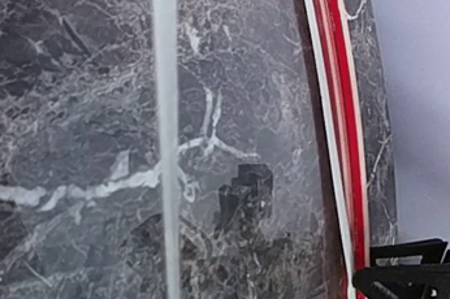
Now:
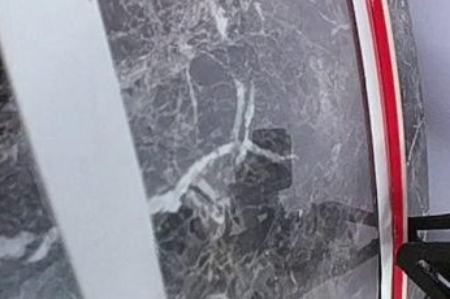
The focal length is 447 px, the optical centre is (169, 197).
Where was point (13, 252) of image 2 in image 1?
[30, 201]
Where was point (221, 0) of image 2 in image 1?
[195, 23]
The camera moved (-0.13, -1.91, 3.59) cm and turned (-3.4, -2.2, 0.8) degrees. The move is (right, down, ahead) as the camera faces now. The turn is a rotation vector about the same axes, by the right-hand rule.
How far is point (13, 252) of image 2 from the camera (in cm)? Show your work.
Match in image 1: (30, 201)
Lens distortion: too large to triangulate
Depth by eye ≈ 10.0 cm
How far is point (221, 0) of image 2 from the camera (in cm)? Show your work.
Match in image 1: (195, 23)
Lens distortion: too large to triangulate
Depth by eye ≈ 15.5 cm
